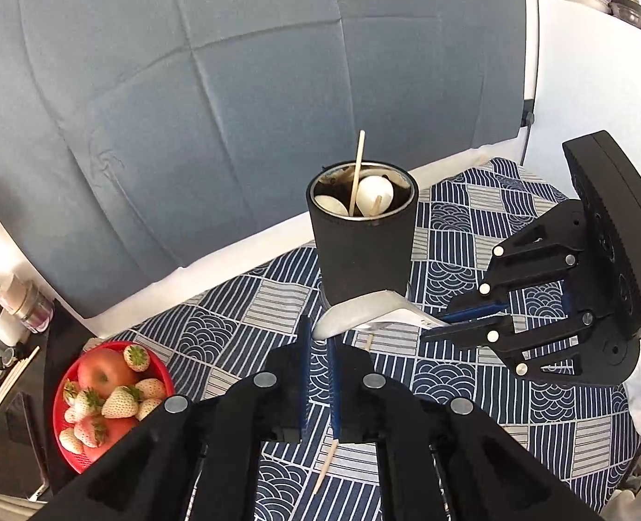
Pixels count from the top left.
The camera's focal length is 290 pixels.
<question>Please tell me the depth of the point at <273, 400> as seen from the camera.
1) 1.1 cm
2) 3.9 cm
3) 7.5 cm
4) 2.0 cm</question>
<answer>3</answer>
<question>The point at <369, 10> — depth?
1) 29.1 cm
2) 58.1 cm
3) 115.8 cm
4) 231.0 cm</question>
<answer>1</answer>
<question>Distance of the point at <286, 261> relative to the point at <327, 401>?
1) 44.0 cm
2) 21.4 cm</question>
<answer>2</answer>
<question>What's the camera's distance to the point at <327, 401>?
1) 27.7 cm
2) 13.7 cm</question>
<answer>1</answer>
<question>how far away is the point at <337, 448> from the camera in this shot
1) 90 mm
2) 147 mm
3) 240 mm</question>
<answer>3</answer>
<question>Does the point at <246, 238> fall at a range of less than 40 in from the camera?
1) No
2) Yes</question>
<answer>2</answer>
